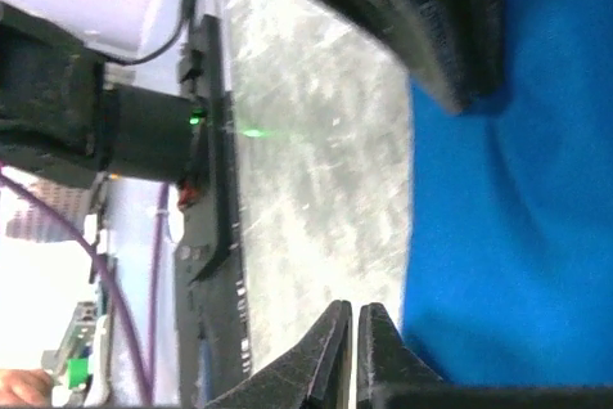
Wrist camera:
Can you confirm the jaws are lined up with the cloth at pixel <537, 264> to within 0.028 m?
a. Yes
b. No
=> b. No
